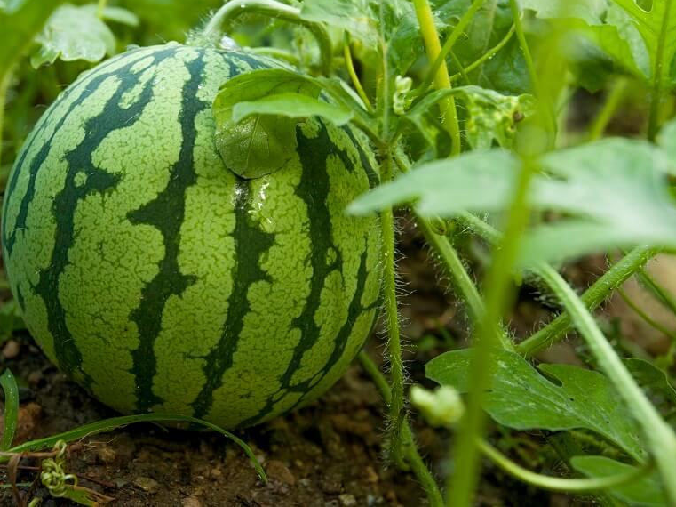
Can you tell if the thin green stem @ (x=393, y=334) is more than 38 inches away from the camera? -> Nope.
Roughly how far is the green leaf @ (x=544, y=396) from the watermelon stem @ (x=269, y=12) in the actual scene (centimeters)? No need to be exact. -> 23 centimeters or so.
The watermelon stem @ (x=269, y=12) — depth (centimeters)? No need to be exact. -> It's 66 centimeters away.
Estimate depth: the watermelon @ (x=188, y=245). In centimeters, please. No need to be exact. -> Estimated at 62 centimeters.
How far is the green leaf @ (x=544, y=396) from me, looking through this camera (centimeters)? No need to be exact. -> The green leaf @ (x=544, y=396) sits about 60 centimeters away.
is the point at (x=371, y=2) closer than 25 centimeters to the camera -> Nope.
